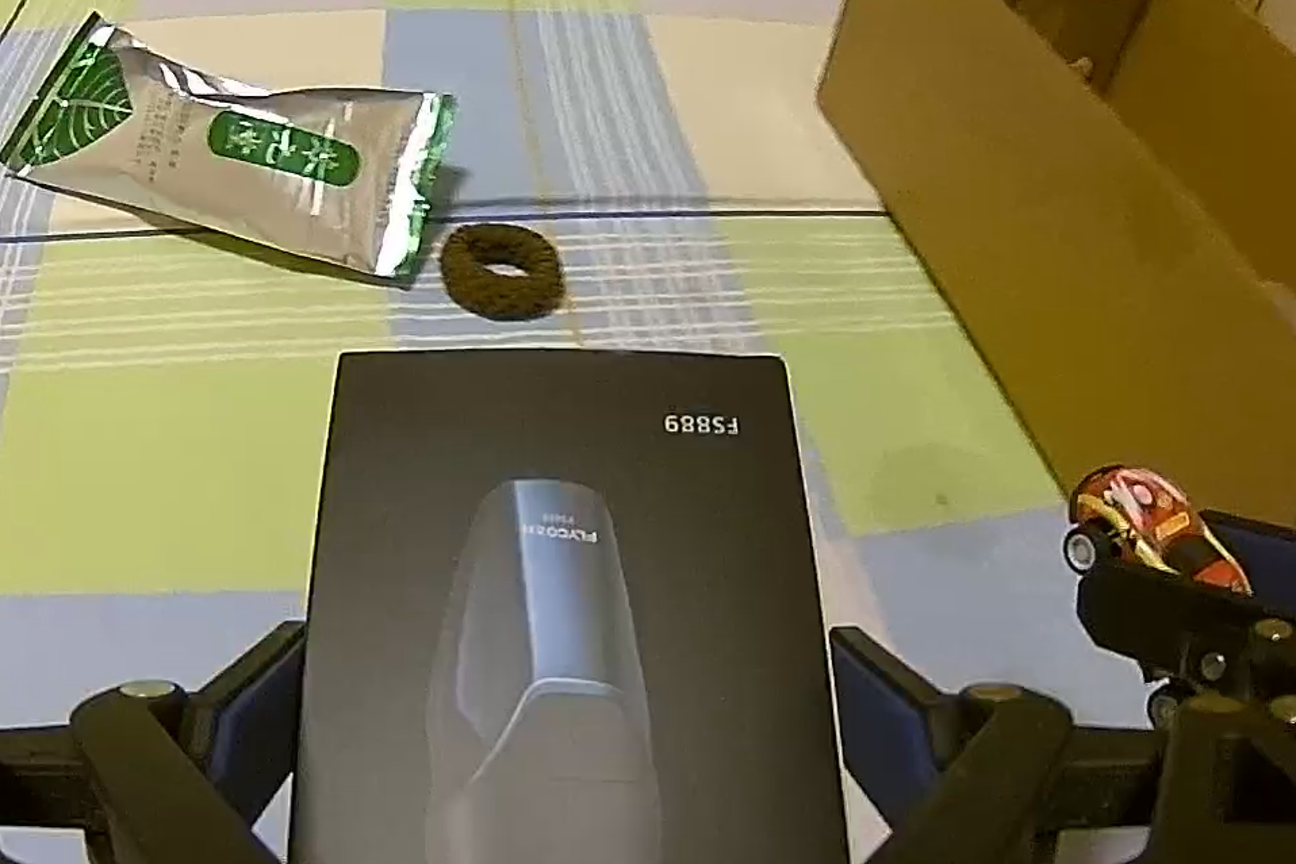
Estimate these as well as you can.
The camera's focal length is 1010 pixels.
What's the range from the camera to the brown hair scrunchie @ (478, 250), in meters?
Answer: 0.395 meters
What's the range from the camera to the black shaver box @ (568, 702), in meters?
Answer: 0.130 meters
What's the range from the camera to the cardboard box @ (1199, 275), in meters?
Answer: 0.276 meters
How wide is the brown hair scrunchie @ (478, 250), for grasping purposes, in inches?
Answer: 1.8 inches
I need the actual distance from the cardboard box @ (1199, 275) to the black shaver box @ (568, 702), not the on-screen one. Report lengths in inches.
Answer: 10.2 inches
